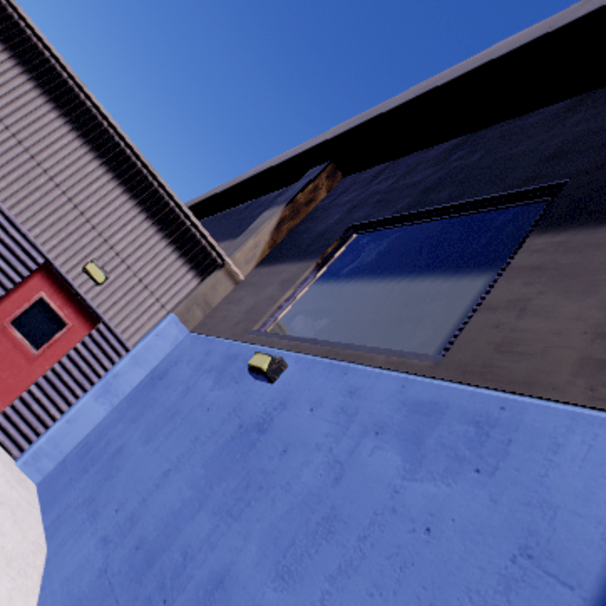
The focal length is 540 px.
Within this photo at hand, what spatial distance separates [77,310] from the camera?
9645mm

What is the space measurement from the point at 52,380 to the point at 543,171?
8.32 metres

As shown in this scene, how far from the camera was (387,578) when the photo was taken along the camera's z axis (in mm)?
3627

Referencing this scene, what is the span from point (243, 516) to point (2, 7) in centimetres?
947

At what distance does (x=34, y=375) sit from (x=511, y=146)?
28.0 ft

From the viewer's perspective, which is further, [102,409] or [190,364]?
[102,409]

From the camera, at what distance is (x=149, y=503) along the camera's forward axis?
6235mm

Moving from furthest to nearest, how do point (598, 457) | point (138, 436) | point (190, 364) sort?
point (190, 364), point (138, 436), point (598, 457)

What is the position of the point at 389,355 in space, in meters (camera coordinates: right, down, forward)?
(0.80, 0.45, 5.42)

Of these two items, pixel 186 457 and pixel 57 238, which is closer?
pixel 186 457

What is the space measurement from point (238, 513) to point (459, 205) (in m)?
4.56

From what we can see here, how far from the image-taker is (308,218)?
11.3 m

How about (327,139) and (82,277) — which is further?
(327,139)

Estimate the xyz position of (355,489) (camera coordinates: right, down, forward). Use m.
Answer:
(0.37, 1.34, 4.36)

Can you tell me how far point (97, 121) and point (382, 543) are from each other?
881 cm

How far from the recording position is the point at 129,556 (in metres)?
5.67

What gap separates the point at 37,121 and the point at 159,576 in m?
7.78

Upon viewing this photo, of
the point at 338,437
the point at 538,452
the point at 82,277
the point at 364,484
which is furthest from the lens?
the point at 82,277

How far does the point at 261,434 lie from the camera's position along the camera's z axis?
5.83 m

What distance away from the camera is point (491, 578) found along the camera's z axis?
10.6 feet

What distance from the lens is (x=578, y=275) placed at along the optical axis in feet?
15.0

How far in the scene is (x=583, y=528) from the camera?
3109 millimetres

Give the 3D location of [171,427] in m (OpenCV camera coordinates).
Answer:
(-1.79, 1.59, 7.44)
